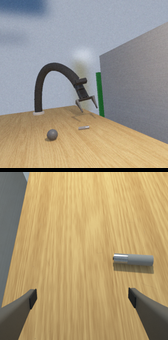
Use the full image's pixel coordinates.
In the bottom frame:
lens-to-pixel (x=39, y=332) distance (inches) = 8.0
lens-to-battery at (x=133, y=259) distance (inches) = 8.9
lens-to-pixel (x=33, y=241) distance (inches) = 11.0
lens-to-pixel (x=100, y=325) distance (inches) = 7.9
